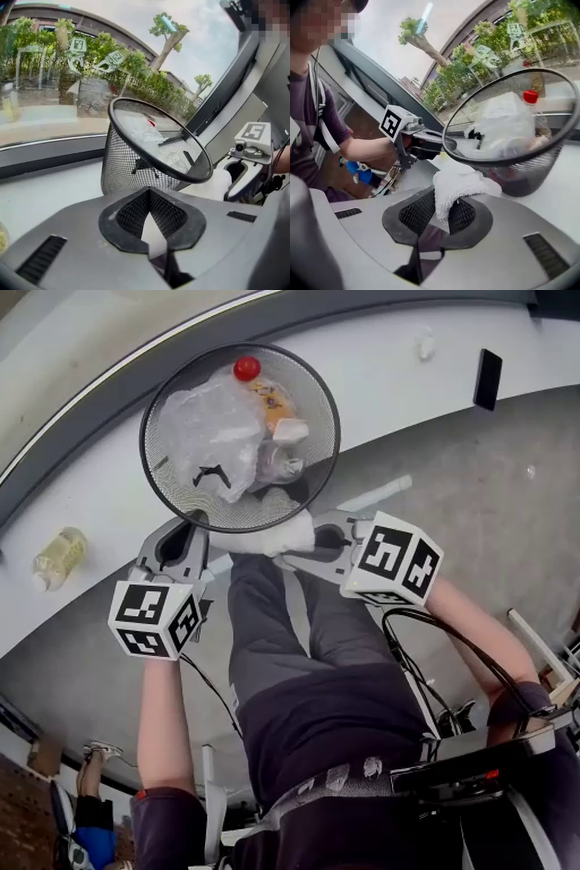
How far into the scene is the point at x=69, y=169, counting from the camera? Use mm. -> about 218 millimetres
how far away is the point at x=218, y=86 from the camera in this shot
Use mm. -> about 575 millimetres
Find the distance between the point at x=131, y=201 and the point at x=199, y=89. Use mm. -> about 815 millimetres
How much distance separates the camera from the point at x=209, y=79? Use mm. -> about 509 millimetres
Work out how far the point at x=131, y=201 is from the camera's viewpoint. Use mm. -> about 74 millimetres
